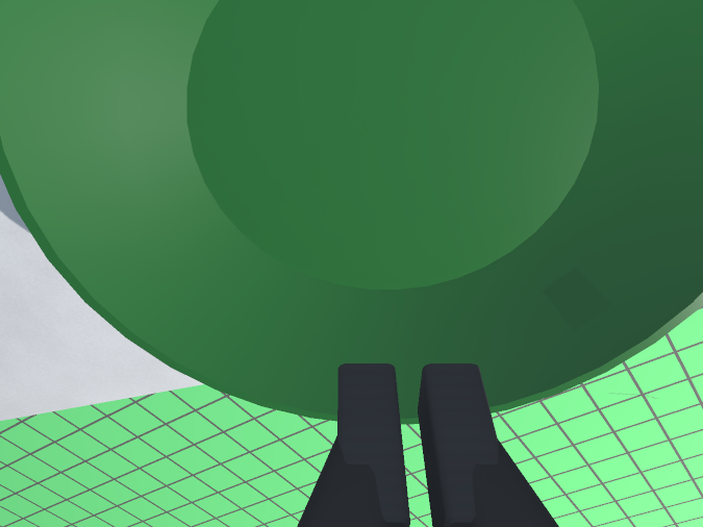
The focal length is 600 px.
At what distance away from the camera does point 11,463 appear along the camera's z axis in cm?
24.6

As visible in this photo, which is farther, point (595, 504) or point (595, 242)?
point (595, 504)

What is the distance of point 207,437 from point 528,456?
12.5cm

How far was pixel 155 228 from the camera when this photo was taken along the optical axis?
154 millimetres

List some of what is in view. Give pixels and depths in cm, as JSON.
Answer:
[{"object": "plate", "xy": [365, 172], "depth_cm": 15.1}]

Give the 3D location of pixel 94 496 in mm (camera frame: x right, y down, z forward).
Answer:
(-112, 102, 260)

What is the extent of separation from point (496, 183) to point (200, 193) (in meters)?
0.076

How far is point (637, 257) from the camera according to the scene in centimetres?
15.2

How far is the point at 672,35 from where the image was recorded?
12.2cm

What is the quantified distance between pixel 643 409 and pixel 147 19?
0.200 m

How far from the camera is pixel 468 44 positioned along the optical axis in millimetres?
130

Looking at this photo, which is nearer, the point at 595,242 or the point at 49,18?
the point at 49,18

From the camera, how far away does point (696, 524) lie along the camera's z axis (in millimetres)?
261

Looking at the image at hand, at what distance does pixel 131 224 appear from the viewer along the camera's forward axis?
15.1 centimetres

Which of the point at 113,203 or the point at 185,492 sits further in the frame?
the point at 185,492

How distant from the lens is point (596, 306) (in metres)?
0.161

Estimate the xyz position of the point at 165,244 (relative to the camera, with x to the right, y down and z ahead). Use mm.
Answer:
(-49, -5, 157)

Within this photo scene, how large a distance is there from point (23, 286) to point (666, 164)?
18.2 centimetres
